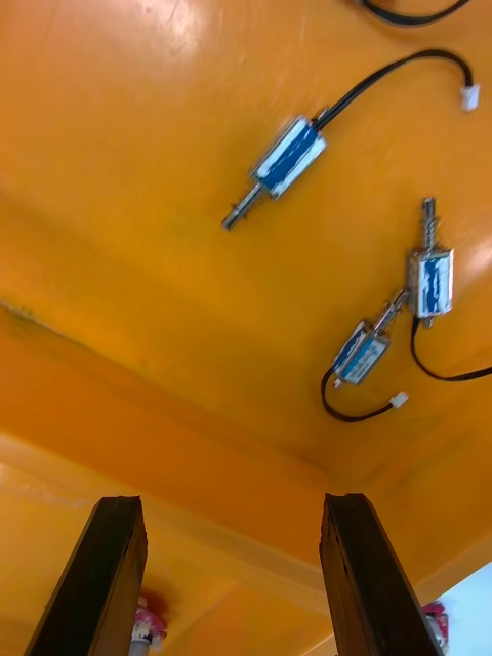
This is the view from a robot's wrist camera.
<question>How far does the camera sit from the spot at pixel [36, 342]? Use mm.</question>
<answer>About 196 millimeters.</answer>
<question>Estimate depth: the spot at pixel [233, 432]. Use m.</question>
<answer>0.232 meters.</answer>
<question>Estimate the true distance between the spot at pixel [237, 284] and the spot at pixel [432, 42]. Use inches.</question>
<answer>Roughly 4.9 inches.</answer>
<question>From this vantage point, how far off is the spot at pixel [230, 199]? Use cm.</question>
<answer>That's 17.8 centimeters.</answer>
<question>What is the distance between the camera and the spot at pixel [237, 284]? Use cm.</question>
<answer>19.6 centimeters, roughly.</answer>
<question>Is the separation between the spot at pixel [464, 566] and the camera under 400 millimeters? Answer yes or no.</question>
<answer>yes</answer>
